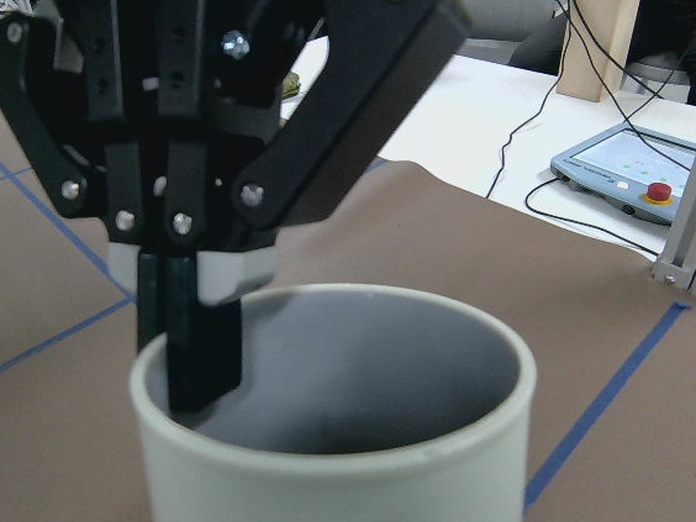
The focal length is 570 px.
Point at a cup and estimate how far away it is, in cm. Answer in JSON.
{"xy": [339, 474], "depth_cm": 9.8}
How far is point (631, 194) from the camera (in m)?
0.816
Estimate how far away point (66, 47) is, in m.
0.170
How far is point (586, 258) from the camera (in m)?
0.595
